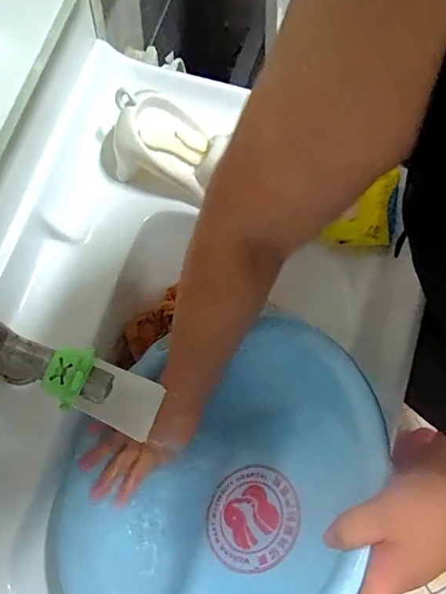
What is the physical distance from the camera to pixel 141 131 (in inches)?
21.09

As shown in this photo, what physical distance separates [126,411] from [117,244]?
0.23 metres

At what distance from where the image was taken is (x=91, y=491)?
492mm

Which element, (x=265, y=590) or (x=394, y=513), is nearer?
(x=394, y=513)

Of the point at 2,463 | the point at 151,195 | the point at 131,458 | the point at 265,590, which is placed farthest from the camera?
the point at 151,195

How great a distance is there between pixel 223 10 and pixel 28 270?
3.298ft

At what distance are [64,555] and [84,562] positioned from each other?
0.02m

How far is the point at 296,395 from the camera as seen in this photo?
53.3 centimetres

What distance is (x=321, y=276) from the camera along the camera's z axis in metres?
0.56

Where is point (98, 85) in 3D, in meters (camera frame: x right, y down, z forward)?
(-0.150, -0.242, 0.554)

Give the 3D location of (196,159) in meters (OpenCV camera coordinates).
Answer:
(-0.036, -0.159, 0.570)

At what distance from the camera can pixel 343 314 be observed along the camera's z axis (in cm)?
55.1

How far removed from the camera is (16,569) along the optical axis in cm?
43.7

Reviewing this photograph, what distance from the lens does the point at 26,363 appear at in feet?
1.25

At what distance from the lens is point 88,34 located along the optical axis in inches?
22.16

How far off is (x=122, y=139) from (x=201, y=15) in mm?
788

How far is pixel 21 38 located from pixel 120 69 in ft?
0.93

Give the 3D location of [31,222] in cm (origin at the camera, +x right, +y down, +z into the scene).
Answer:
(-22.3, -8.2, 51.5)

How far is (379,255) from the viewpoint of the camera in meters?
0.56

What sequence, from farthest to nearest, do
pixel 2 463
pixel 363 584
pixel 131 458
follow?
pixel 131 458, pixel 2 463, pixel 363 584

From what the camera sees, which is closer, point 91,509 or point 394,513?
point 394,513

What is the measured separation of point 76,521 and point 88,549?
3.4 centimetres

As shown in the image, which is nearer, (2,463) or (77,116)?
(2,463)
